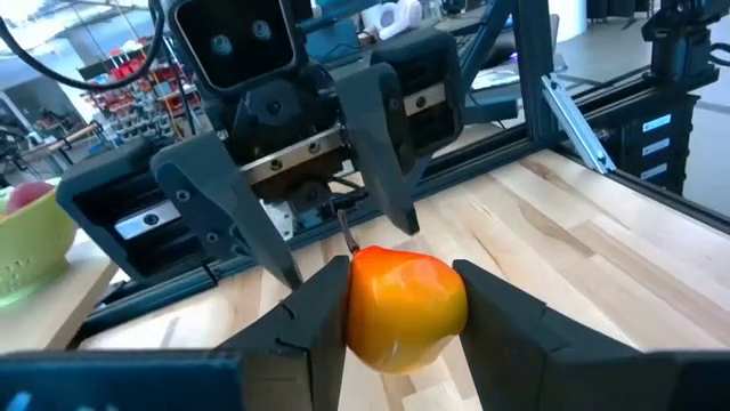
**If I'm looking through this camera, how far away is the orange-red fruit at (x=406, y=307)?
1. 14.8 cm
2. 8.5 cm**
2

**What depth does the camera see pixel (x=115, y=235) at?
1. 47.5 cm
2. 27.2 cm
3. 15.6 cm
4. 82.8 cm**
3

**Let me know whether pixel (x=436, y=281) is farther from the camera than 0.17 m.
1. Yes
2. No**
2

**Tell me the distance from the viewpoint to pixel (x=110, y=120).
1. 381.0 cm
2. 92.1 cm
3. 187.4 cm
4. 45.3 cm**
1

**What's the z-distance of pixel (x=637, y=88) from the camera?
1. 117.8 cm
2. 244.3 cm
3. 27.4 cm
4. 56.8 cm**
4

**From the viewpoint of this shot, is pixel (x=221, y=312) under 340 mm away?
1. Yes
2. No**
2

